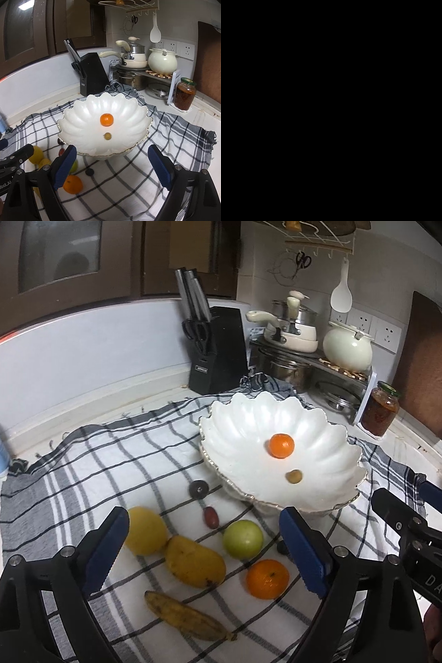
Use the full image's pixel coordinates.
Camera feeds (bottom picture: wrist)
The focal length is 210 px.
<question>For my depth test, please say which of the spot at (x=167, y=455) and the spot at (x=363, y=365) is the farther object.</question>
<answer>the spot at (x=363, y=365)</answer>
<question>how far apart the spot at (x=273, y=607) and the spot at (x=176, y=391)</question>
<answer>20.9 inches</answer>
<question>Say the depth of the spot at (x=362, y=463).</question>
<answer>15.3 inches</answer>
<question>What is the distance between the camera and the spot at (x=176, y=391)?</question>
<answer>21.8 inches</answer>
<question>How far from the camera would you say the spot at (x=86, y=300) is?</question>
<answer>11.8 inches</answer>
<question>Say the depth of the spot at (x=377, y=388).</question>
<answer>17.8 inches</answer>
